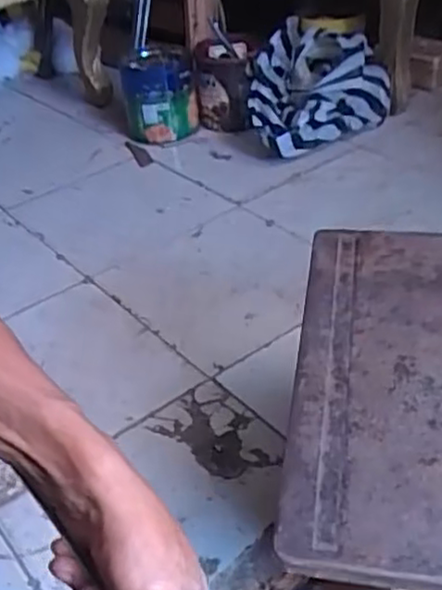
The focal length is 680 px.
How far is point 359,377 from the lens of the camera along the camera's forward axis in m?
0.488

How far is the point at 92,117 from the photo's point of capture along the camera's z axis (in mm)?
1456

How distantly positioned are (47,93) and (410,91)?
0.813m

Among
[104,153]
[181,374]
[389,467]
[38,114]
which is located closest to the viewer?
[389,467]

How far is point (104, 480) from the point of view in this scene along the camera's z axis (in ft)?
1.185

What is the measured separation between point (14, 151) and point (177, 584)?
122.7cm

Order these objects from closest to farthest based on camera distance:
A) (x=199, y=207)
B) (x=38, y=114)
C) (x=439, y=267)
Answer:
(x=439, y=267) < (x=199, y=207) < (x=38, y=114)

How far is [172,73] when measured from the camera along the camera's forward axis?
124.1 centimetres

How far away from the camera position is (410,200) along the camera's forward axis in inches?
45.79

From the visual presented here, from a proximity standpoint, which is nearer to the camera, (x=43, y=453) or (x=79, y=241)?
(x=43, y=453)

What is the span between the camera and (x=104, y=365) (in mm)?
877

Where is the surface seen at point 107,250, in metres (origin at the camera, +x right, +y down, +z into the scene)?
(-0.181, -0.071, 1.078)

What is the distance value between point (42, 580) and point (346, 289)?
0.387m

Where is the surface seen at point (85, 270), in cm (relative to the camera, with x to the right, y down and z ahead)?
(-20.3, -3.7, 101.8)

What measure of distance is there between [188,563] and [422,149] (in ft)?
3.433

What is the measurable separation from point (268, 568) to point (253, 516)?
5.4 cm

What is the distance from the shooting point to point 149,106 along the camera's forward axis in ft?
4.177

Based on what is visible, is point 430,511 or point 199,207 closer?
point 430,511

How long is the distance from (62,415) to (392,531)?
0.199 metres

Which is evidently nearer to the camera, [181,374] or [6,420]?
[6,420]

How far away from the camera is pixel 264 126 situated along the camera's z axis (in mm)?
1206

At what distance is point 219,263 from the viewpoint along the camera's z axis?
1022 millimetres

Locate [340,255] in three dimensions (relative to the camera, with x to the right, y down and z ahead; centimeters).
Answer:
(10.3, -3.4, 59.7)
